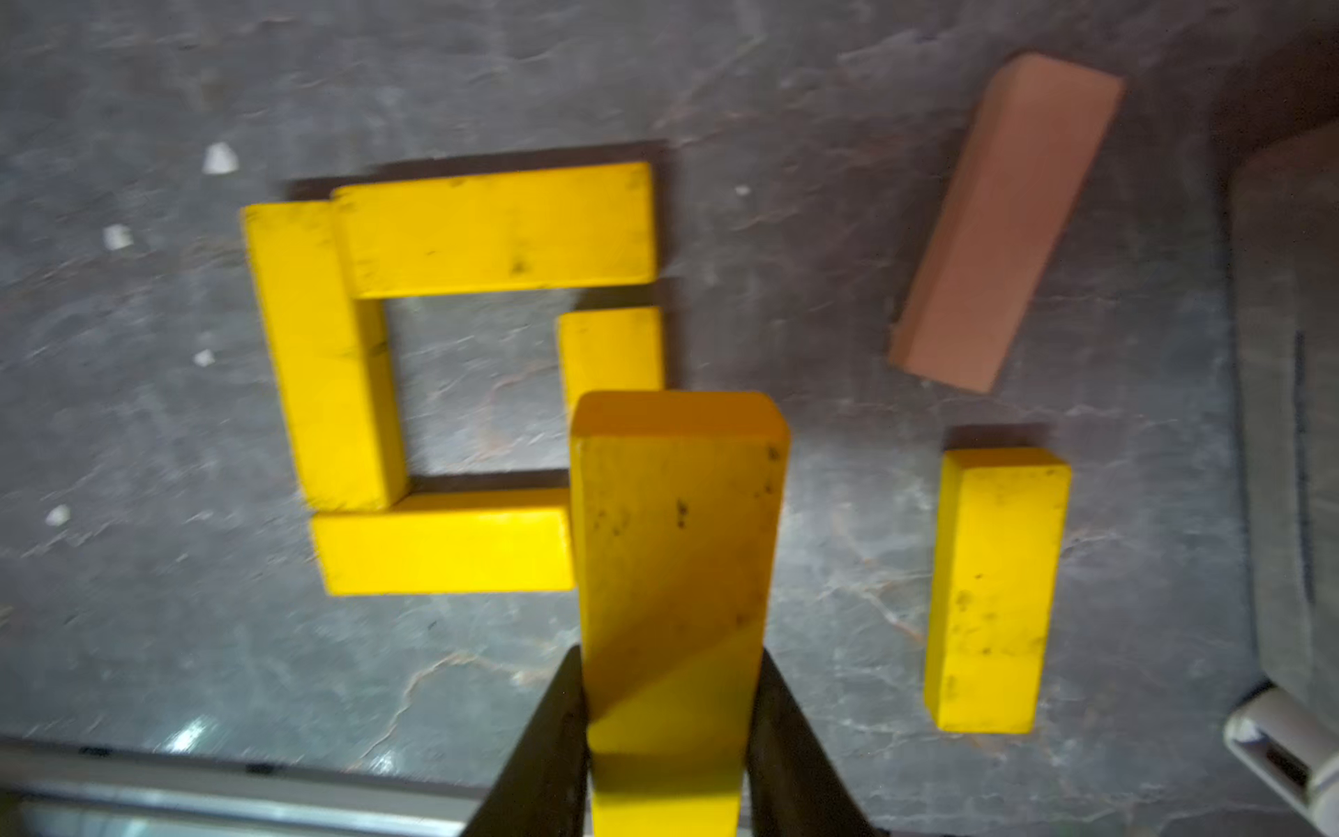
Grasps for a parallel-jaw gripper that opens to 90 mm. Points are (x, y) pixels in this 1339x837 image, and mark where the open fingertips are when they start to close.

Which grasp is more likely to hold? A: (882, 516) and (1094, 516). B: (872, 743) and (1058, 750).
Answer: A

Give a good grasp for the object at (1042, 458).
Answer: [[896, 587], [1060, 586]]

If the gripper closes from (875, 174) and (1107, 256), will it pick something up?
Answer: Yes

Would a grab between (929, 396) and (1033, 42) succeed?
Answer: Yes

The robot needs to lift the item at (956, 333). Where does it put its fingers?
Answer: [[900, 211], [1065, 259]]

